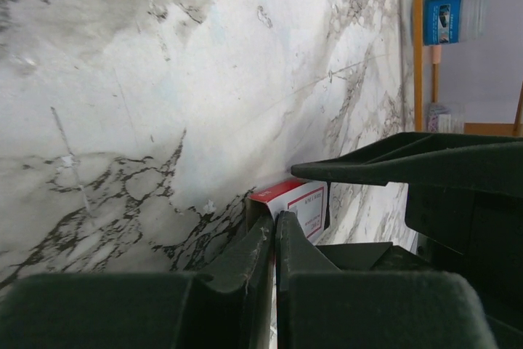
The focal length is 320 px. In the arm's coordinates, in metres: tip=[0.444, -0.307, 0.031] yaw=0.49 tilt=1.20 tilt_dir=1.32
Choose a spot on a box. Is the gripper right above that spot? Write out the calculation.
Box: at (303, 207)
Going straight down, the gripper lands at: (259, 215)
Gap right in the picture ≈ 0.024 m
Gap up in the picture ≈ 0.001 m
Picture right, in the arm's axes = (cos(yaw), sin(yaw)) = (cos(0.49), sin(0.49)) = (0.882, 0.471)
Picture up, in the arm's axes = (-sin(yaw), cos(yaw)) = (-0.471, 0.882)
Move = gap right × picture right + gap up × picture up = 0.024 × (0.882, 0.471) + 0.001 × (-0.471, 0.882) = (0.021, 0.012) m
New position = tip + move = (0.444, -0.307) + (0.021, 0.012) = (0.465, -0.295) m
Distance to move = √(0.021² + 0.012²) = 0.024 m
Lined up (within 0.02 m)? 0.024 ≥ 0.02, so no
